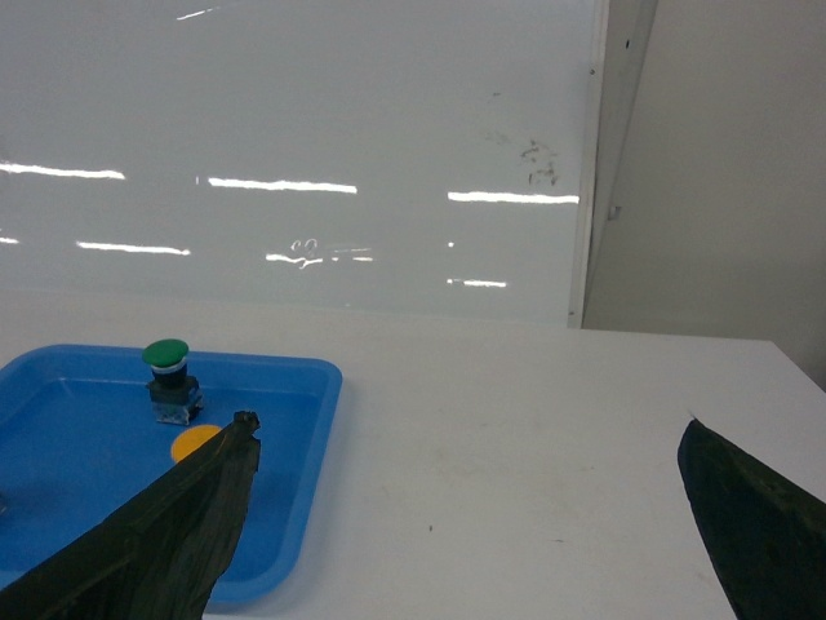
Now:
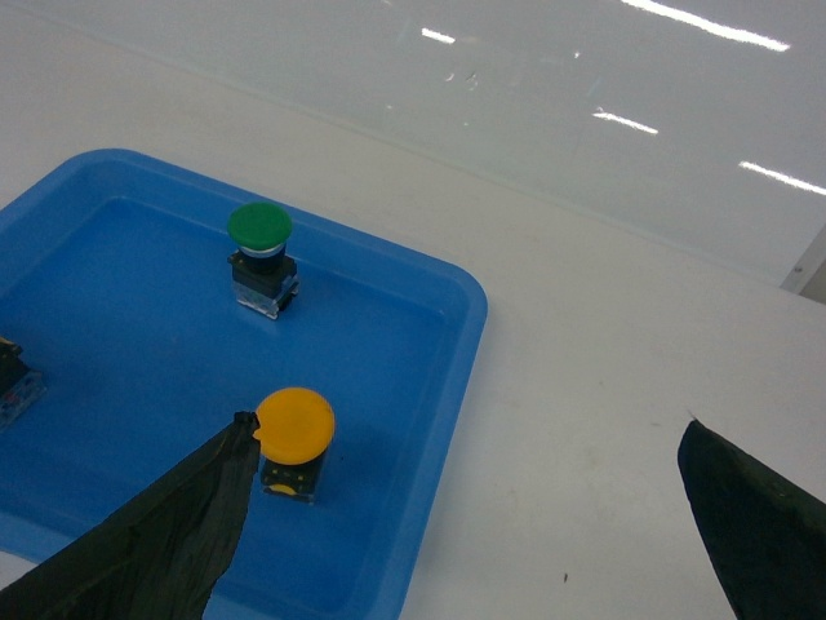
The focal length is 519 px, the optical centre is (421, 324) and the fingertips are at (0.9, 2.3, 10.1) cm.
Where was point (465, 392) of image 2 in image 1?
[330, 430]
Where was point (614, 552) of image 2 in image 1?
[465, 504]
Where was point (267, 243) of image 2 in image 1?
[173, 360]
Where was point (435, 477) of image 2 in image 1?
[314, 481]
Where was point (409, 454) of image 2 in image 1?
[295, 477]
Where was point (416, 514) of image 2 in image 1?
[303, 505]
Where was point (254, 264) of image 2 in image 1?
[166, 380]
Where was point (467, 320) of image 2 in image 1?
[328, 388]
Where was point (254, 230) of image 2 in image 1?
[162, 353]
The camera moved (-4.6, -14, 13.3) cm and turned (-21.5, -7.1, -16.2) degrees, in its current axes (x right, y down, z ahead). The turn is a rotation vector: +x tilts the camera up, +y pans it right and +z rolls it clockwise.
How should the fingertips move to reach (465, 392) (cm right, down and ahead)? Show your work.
Match in image 1: (330, 430)
Lens distortion: small
Corrected for the turn = (330, 430) rotated by (21.5, 7.1, 16.2) degrees = (397, 215)
Parallax in y = 215 − 392 = -177 px
Pixels from centre = 215 − 324 = -109 px
Depth = (focal length × move down − pixels from centre × move ahead) / parallax = (519 × (-14) − (-109) × 13.3) / (-177) = (-7266 − (-1449.7)) / (-177) = -5816.3 / (-177) = 32.9 cm
Right of the camera = (x − centre x) × depth / focal length = (465 − 421) × 32.9 / 519 = 2.8 cm
Down from the camera = (y − centre y) × depth / focal length = (392 − 324) × 32.9 / 519 = 4.3 cm
Offset = (right, down, depth) − fingertips = (2.8, 4.3, 32.9) − (0.9, 2.3, 10.1) = (1.9, 2.0, 22.8) cm
Between the fingers? no
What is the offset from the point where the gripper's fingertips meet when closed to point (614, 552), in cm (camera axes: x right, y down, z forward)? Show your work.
Match in image 1: (465, 504)
Lens distortion: small
Corrected for the turn = (465, 504) rotated by (21.5, 7.1, 16.2) degrees = (503, 319)
Parallax in y = 319 − 552 = -233 px
Pixels from centre = 319 − 324 = -5 px
Depth = (focal length × move down − pixels from centre × move ahead) / parallax = (519 × (-14) − (-5) × 13.3) / (-233) = (-7266 − (-66.5)) / (-233) = -7199.5 / (-233) = 30.9 cm
Right of the camera = (x − centre x) × depth / focal length = (614 − 421) × 30.9 / 519 = 11.5 cm
Down from the camera = (y − centre y) × depth / focal length = (552 − 324) × 30.9 / 519 = 13.6 cm
Offset = (right, down, depth) − fingertips = (11.5, 13.6, 30.9) − (0.9, 2.3, 10.1) = (10.6, 11.3, 20.8) cm
Between the fingers? no
